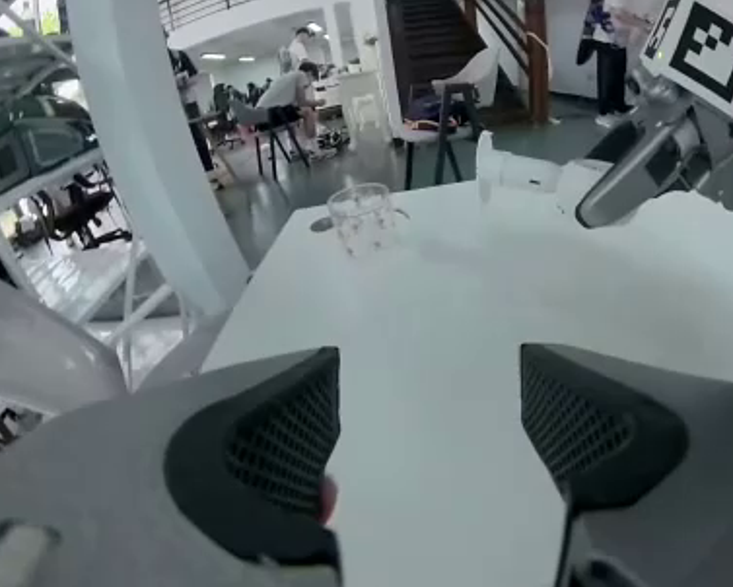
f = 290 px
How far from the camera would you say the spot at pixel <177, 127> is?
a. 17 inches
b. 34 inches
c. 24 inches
b.
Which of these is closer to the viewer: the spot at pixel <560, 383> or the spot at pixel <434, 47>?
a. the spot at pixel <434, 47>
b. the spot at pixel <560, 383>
b.
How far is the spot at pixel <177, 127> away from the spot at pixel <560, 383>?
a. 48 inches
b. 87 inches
a.
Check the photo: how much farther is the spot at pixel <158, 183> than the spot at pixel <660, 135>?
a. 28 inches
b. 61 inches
a.
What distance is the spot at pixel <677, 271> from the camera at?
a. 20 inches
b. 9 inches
b.
